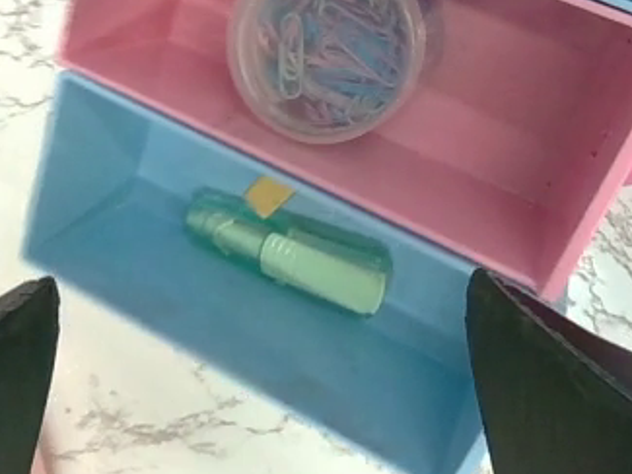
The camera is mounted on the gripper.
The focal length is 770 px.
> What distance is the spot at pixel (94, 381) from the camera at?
14.3in
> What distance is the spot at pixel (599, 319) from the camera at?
11.1in
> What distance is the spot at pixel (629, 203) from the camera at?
10.5in
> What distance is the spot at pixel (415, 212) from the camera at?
8.9in
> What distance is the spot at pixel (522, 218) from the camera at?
9.9in
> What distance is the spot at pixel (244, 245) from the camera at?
11.8in
